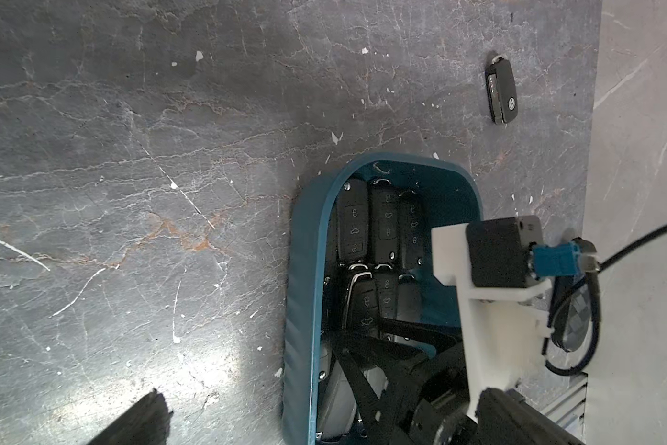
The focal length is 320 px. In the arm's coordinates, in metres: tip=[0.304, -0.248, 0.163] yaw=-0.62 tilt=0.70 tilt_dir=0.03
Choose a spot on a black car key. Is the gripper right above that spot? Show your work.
Black car key: pixel (353, 194)
Going straight down, the gripper lands at: (202, 299)
Offset right in the picture: about 0.110 m
Offset up in the picture: about 0.068 m
Picture right, in the arm's axes = (cos(yaw), sin(yaw)) = (cos(-0.62), sin(-0.62)) = (0.814, -0.581)
Picture up, in the arm's axes = (-sin(yaw), cos(yaw)) = (0.581, 0.814)
Move = offset right * picture right + offset up * picture up = 0.110 * (0.814, -0.581) + 0.068 * (0.581, 0.814) = (0.129, -0.009) m
Goal = tip + move = (0.304, -0.248) + (0.129, -0.009) = (0.433, -0.257) m
Distance to move = sqrt(0.129^2 + (-0.009)^2) = 0.129 m
Lined up (within 0.02 m)? 0.129 >= 0.02, so no
